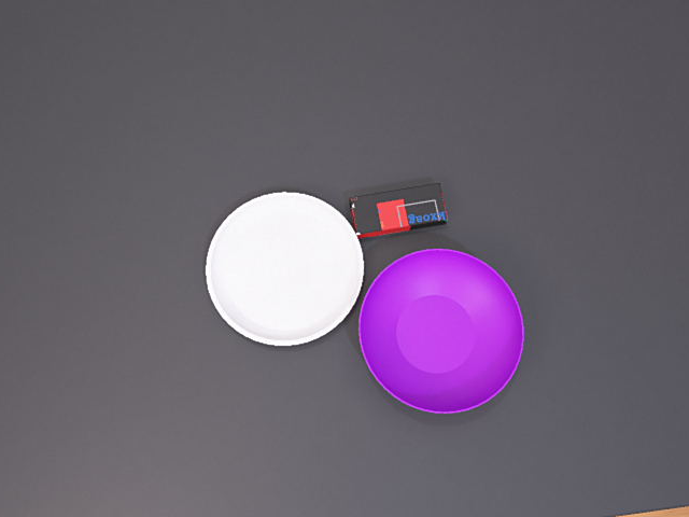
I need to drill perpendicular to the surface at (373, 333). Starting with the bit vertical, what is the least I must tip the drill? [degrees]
40 deg.
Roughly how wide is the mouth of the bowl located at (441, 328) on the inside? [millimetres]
136 mm.
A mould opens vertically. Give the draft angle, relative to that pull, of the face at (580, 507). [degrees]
90 deg.
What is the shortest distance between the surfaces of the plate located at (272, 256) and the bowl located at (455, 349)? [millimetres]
14 mm.
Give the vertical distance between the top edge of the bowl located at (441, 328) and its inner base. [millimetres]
32 mm.
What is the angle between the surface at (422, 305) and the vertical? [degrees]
90 deg.
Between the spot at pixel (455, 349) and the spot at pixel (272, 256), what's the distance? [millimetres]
184 mm.
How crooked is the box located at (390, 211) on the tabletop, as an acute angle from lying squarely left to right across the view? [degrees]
10 deg.
